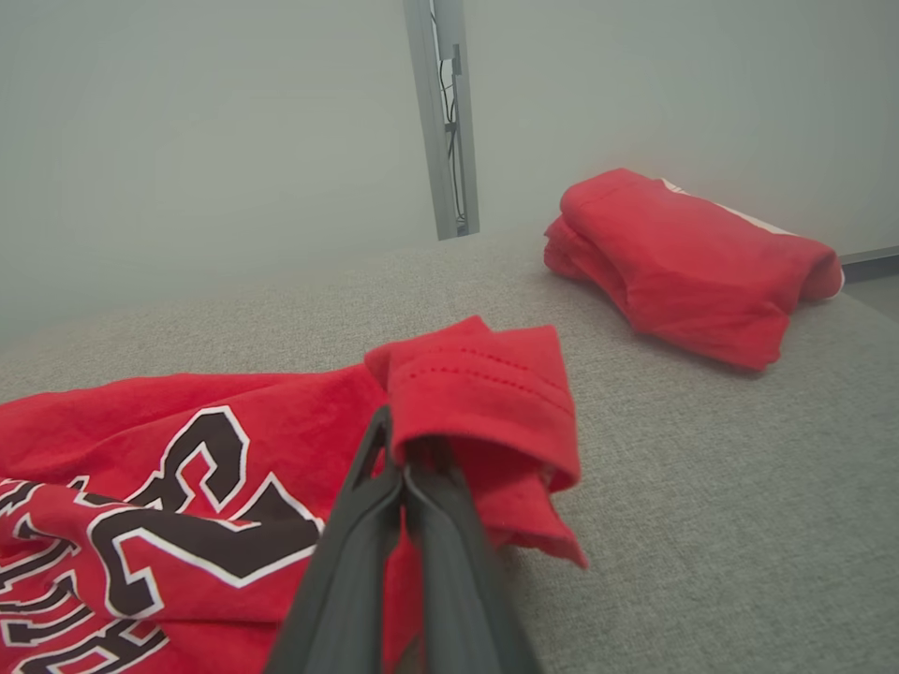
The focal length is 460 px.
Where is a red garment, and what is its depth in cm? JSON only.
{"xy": [703, 274], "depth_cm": 22.1}
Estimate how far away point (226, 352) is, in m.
0.310
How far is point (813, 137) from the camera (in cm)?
68.3
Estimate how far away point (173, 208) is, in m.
0.667
